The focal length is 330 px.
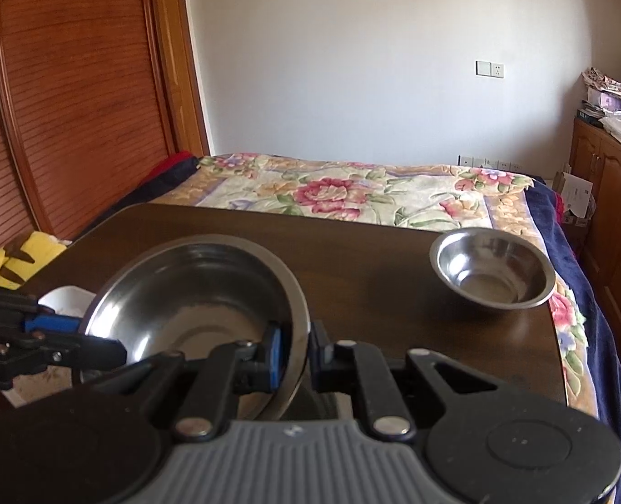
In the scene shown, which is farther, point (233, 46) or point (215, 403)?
point (233, 46)

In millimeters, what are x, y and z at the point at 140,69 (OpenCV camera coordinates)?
(-677, -740, 1090)

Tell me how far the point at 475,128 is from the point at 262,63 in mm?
1414

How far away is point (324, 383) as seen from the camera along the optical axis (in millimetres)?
97

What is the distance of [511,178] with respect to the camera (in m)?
1.144

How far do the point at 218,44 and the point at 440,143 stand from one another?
1631 millimetres

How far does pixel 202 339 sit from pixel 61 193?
1.065 metres

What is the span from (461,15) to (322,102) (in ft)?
3.478

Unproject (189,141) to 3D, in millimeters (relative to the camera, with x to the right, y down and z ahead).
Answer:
(-859, -791, 2223)

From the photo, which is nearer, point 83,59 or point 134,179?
point 83,59

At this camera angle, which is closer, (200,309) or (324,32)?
(200,309)

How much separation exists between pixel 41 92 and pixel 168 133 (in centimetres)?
64.5

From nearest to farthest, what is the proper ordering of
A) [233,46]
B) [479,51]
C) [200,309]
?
[200,309], [479,51], [233,46]

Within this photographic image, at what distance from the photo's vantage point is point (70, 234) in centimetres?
93.6

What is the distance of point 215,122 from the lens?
232.1 centimetres

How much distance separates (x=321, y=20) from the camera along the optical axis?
1.706m

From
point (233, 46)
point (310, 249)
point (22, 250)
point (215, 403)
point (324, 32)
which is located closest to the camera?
point (215, 403)

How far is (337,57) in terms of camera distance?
1.817 meters

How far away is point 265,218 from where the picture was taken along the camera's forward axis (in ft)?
1.604

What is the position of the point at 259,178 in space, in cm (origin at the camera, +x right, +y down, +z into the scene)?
(-20.7, -30.0, 135.2)

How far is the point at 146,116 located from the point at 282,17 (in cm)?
119.4

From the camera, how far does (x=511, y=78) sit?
1524 millimetres

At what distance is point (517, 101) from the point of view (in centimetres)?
158.4
